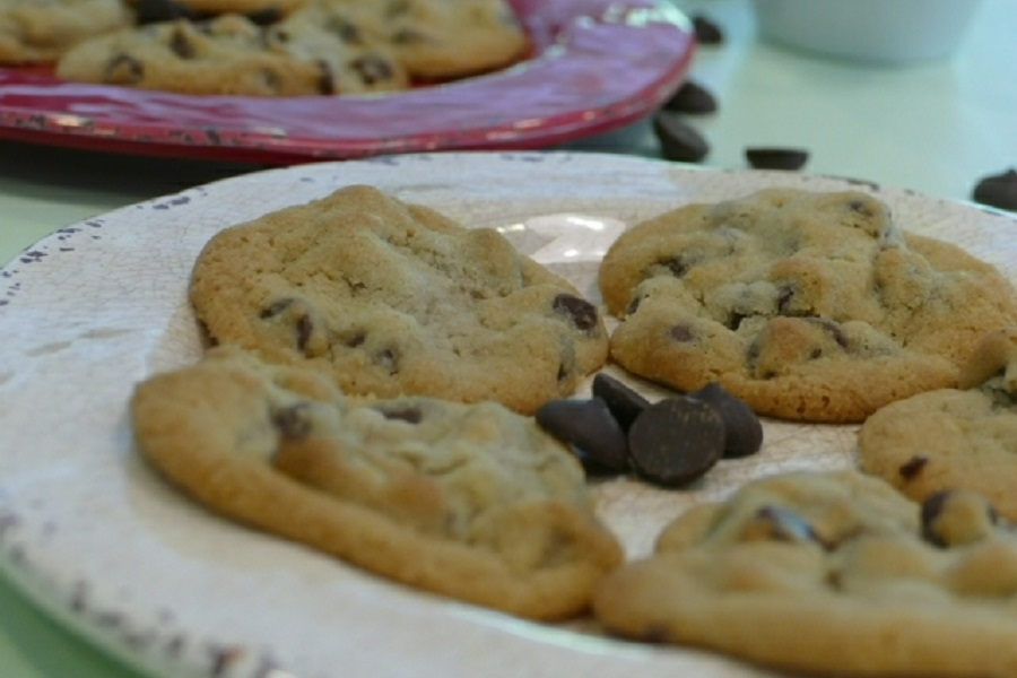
The spot at pixel (x=147, y=539) — depth, in millimetres? Roughly is fine. Don't use digits. Answer: Two hundred sixty millimetres.
Could you check if the pile of chocolate chips at (x=653, y=432) is closer to the camera than 100 millimetres? Answer: No.
How far from the camera would you say the spot at pixel (x=870, y=318) is, in millimetres? Roughly is fine. Don't use digits. Answer: Three hundred forty-two millimetres.
What's the distance between the dark chocolate chip at (x=587, y=432) and the spot at pixel (x=384, y=524), in millimetres? Roughly is fine. Don't use digits. Answer: Forty-seven millimetres.
What is the distance between the camera and the chocolate chip cookie at (x=382, y=483), in millimetres? Roughly is fine. Don't use digits. Answer: Two hundred sixty-nine millimetres.
Which has more distance from the camera: the spot at pixel (x=956, y=568) or the dark chocolate chip at (x=587, y=432)? Answer: The dark chocolate chip at (x=587, y=432).
How far off is the spot at pixel (x=384, y=524) from whoever took this picture, in millimetres? Roughly is fine. Don't use digits. Answer: Two hundred sixty-three millimetres.
how far between the pile of chocolate chips at (x=653, y=432) and the chocolate chip cookie at (x=382, y=483)
In millimetres, please. Roughly is fine. Don't use digits. Answer: Fifty-one millimetres.
